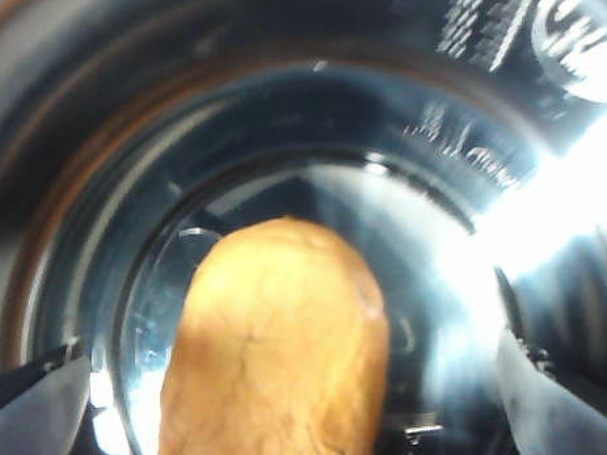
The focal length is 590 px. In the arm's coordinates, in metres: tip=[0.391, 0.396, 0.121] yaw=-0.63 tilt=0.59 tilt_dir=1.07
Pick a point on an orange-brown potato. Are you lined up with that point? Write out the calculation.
Orange-brown potato: pixel (275, 376)
Spot straight below the gripper: (297, 356)
Gap right in the picture ≈ -0.004 m
Gap up in the picture ≈ -0.004 m
Picture right, in the arm's axes = (cos(yaw), sin(yaw)) = (cos(-0.63), sin(-0.63)) = (0.808, -0.589)
Picture up, in the arm's axes = (-sin(yaw), cos(yaw)) = (0.589, 0.808)
Move = gap right * picture right + gap up * picture up = -0.004 * (0.808, -0.589) + (-0.004) * (0.589, 0.808) = (-0.006, -0.001) m
Target = tip + move = (0.391, 0.396) + (-0.006, -0.001) = (0.385, 0.395) m
Distance to move = sqrt((-0.006)^2 + (-0.001)^2) = 0.006 m
Lined up (within 0.02 m)? 0.006 < 0.02, so yes
